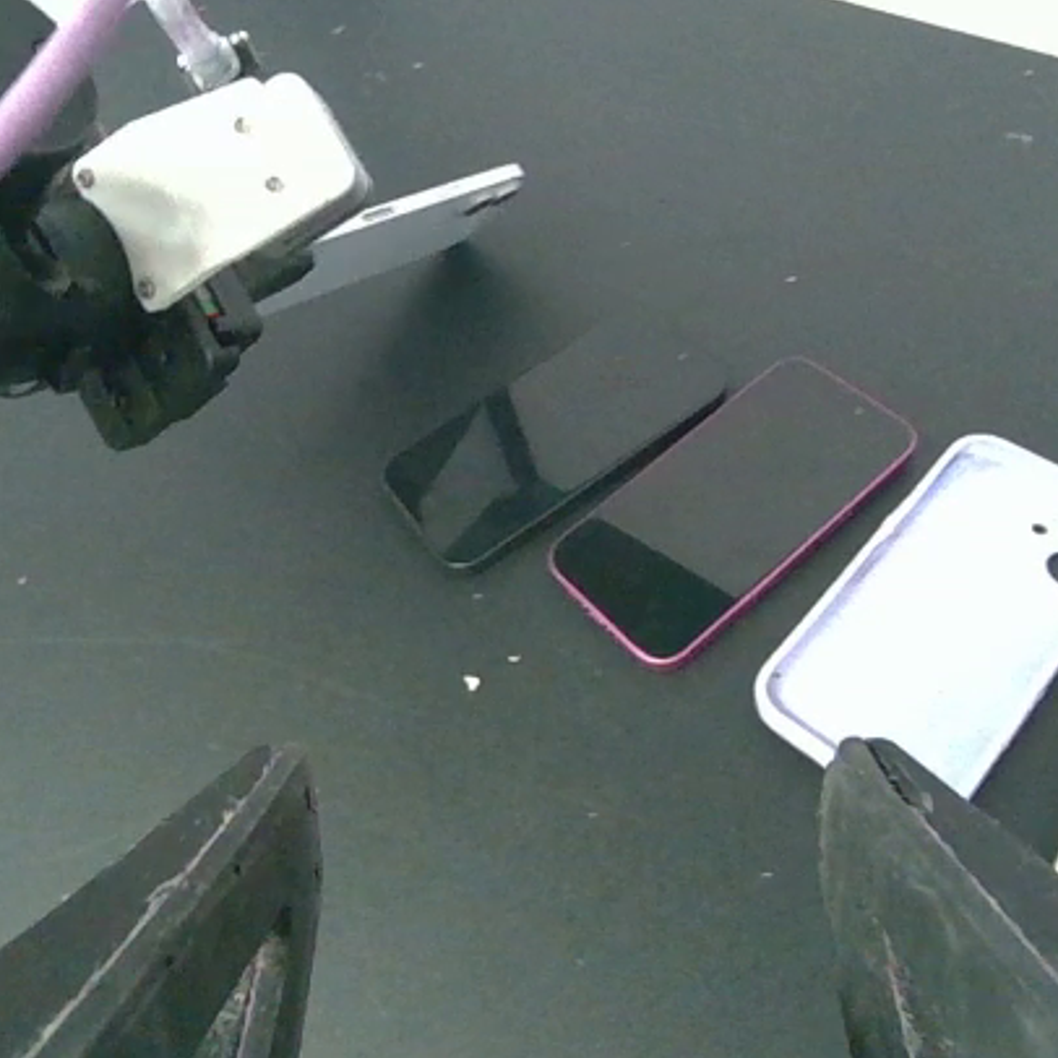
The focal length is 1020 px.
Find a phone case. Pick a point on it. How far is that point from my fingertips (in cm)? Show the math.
Where the fingertips would meet: pixel (571, 795), depth ≈ 9.6 cm
Phone case: pixel (931, 647), depth ≈ 35.8 cm
Forward = object depth - fingertip depth = 35.8 - 9.6 = 26.2 cm
Right of the fingertips ≈ 13.4 cm
Down from the fingertips ≈ 4.0 cm
Total distance = sqrt(forward^2 + right^2 + down^2) = sqrt(26.2^2 + 13.4^2 + 4.0^2) = 29.7 cm
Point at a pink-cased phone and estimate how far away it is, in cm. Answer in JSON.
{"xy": [699, 535], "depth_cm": 39.7}
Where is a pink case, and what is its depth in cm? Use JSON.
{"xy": [660, 665], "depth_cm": 36.8}
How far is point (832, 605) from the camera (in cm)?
37.4
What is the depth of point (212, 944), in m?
0.067
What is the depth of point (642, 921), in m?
0.319
